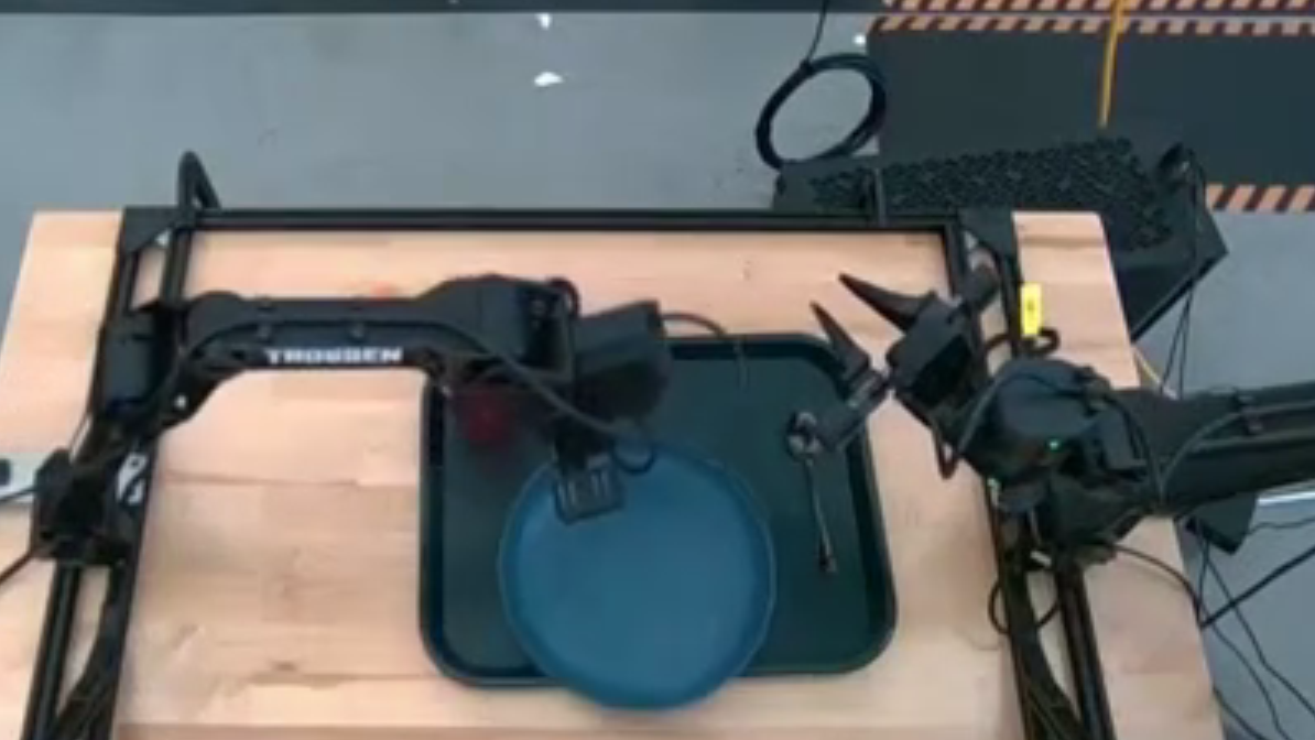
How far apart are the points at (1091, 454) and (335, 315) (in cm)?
52.7
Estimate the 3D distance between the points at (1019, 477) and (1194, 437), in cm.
12.5
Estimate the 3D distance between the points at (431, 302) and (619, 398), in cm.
18.9
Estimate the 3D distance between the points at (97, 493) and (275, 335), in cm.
30.5
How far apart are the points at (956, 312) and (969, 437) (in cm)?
9.9
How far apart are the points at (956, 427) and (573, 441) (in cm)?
29.3
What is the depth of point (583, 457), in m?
0.852
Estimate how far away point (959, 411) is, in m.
0.765
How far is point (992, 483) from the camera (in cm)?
76.5
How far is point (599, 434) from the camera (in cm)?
86.2
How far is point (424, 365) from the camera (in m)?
0.717
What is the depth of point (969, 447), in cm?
76.6
